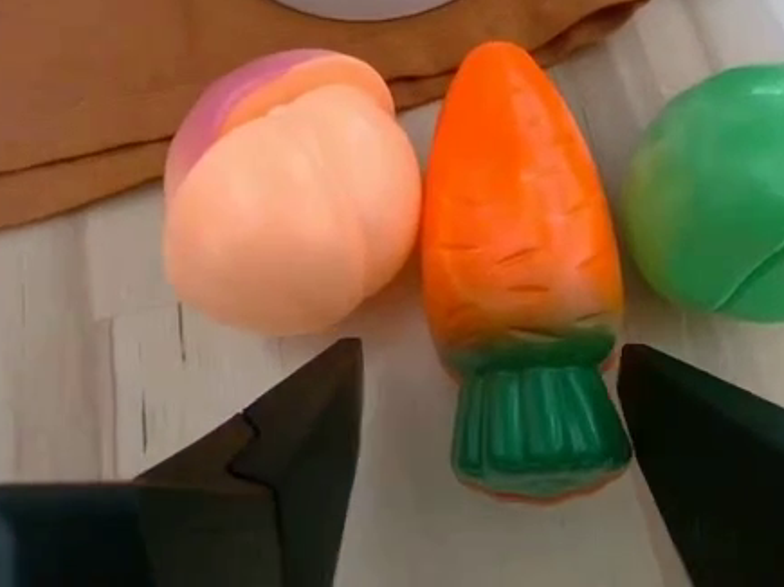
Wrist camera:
Operator check: the toy peach at 292,162 left or right of TCP?
A. left B. right
Answer: A. left
which closer to fingertip, the green round toy fruit at 768,207 or the toy carrot at 519,252
A. the toy carrot B. the green round toy fruit
Answer: A. the toy carrot
Estimate the vertical offset, in the end effector's frame, from the end-effector axis to the toy peach at 292,162.
A. down 3.8 cm B. up 3.8 cm
Answer: B. up 3.8 cm
